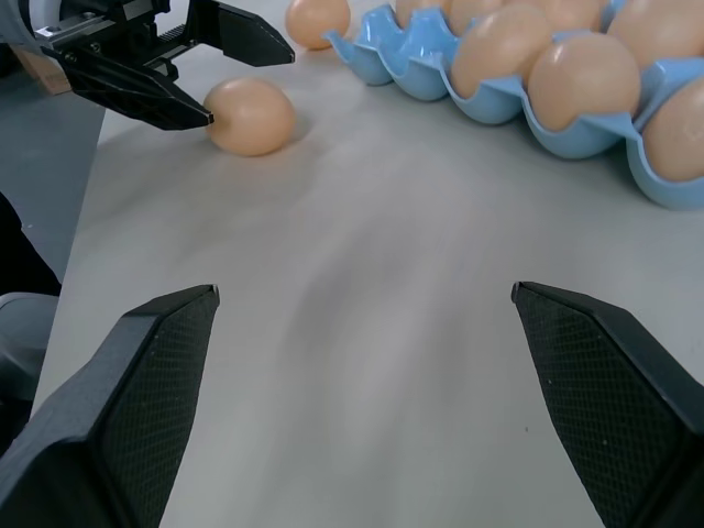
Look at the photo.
How far does the camera sit from the carton seen at column 572, row 132?
A: 0.172 m
B: 0.319 m
Answer:
A
Give me the range from the camera to pixel column 117, row 260.
A: 0.208 m
B: 0.451 m
C: 0.096 m
Answer:
A
How far is pixel column 340, row 411 from where the picture was taken?
A: 0.137 m
B: 0.215 m
C: 0.087 m
Answer:
A
How far is pixel column 366, row 503 from the carton seen at column 572, row 132?
A: 0.154 m
B: 0.261 m
Answer:
A
What's the depth of pixel column 261, row 24 in this frame?
A: 0.390 m
B: 0.251 m
C: 0.161 m
Answer:
B
